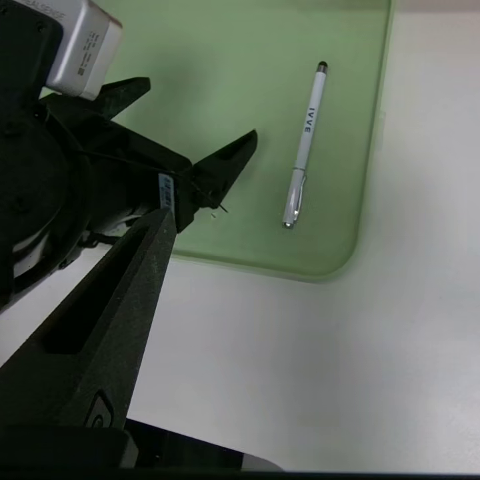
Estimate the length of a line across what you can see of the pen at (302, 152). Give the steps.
Physical size: about 13.9 cm
Edges: (288, 228), (321, 61)
Size in the image = sqrt((321 - 288)^2 + (228 - 61)^2) = 170 px
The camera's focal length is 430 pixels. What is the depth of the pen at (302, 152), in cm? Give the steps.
Depth = focal length * physical size / size in the image = 430 * 13.9 / 170 = 35.2 cm
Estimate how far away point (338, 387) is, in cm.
32.6
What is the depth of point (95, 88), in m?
0.207
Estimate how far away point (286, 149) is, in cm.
36.1
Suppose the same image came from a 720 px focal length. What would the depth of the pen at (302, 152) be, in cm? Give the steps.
Depth = focal length * physical size / size in the image = 720 * 13.9 / 170 = 58.9 cm
